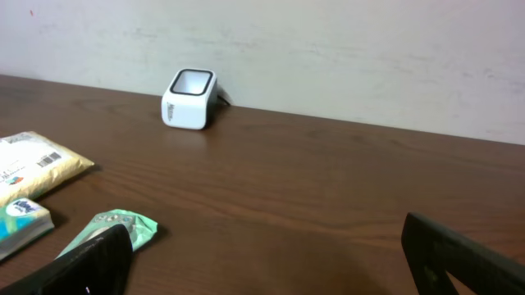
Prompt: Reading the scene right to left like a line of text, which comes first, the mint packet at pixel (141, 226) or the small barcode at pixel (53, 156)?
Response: the mint packet

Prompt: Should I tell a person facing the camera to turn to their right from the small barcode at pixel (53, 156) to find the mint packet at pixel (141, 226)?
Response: no

